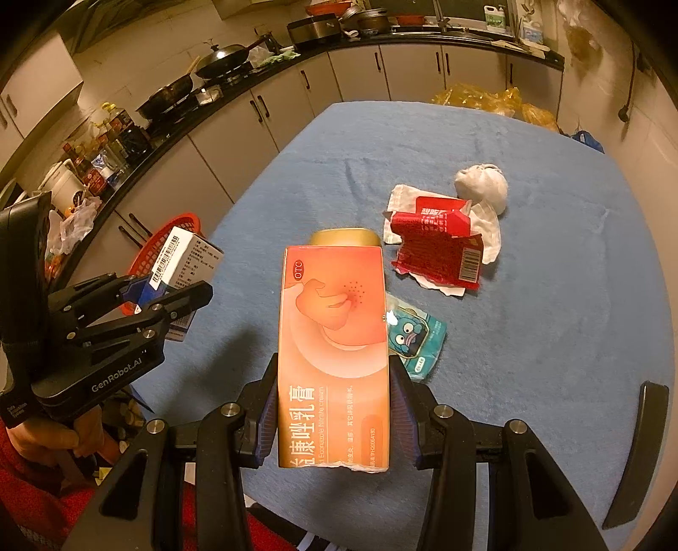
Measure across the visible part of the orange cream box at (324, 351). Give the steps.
True span ≈ 4.6 cm
Opposite edges: (277, 352), (387, 350)
Span in pixels = √((387 − 277)² + (352 − 350)²) = 110 px
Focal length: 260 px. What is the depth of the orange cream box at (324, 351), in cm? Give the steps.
Depth = focal length × true span / span in pixels = 260 × 4.6 / 110 = 10.9 cm
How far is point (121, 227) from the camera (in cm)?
63.9
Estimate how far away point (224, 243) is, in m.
0.336
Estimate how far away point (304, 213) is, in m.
0.324
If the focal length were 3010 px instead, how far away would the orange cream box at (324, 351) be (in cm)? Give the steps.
Depth = focal length × true span / span in pixels = 3010 × 4.6 / 110 = 125.9 cm
